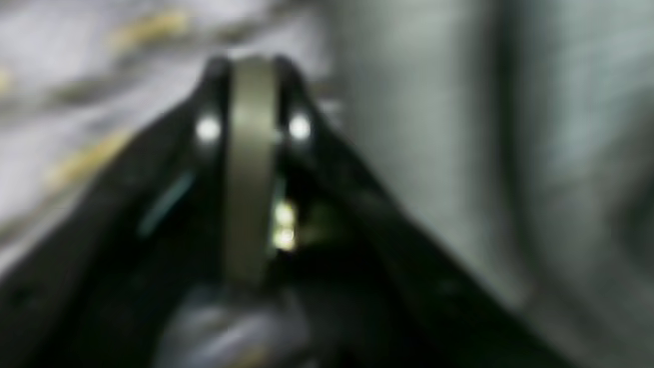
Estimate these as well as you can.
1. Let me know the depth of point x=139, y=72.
It's 0.105 metres away.
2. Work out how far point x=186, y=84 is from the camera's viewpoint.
Somewhere near 0.111 metres.
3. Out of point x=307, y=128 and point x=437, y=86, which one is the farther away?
Point x=437, y=86 is farther.
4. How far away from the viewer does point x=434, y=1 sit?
Point x=434, y=1 sits about 0.114 metres away.
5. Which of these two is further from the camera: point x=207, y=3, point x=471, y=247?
Point x=471, y=247, it's more distant.
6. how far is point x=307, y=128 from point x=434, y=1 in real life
Estimated: 0.042 metres.
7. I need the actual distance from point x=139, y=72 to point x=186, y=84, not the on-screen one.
It comes to 0.010 metres.
